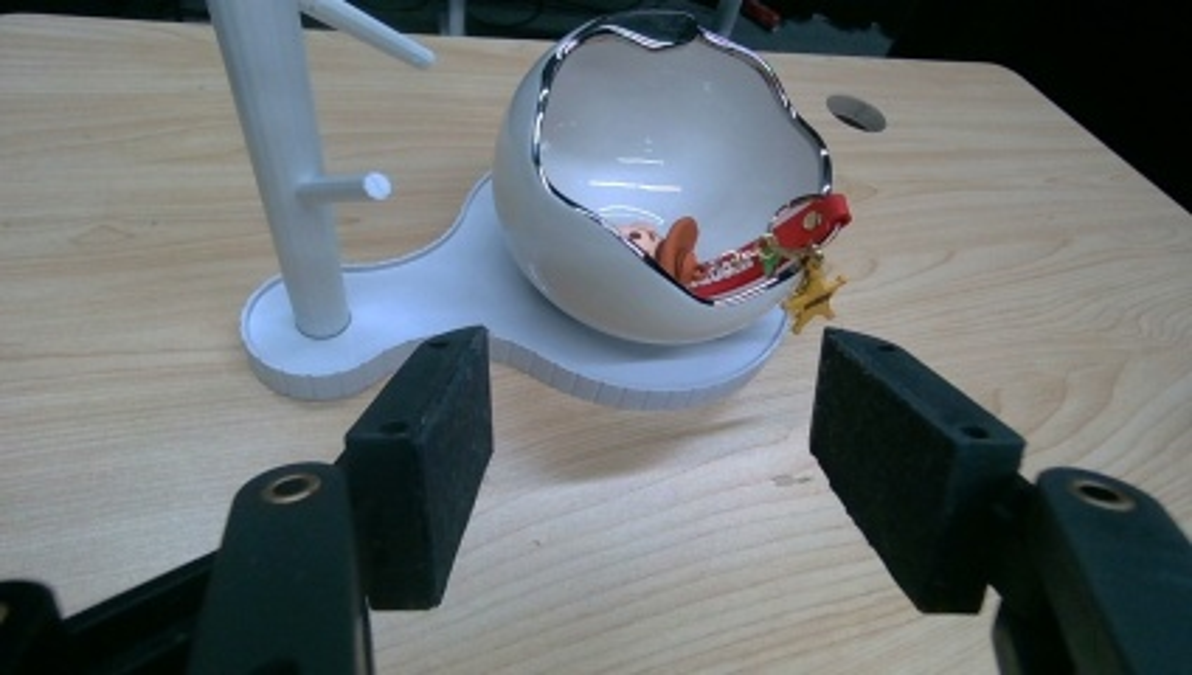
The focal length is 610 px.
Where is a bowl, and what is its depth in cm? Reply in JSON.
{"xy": [659, 161], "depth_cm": 29.0}
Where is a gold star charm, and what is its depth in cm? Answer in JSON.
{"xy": [808, 302], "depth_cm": 24.2}
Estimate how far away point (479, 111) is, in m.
0.37
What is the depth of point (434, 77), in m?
0.38
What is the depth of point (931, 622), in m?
0.23
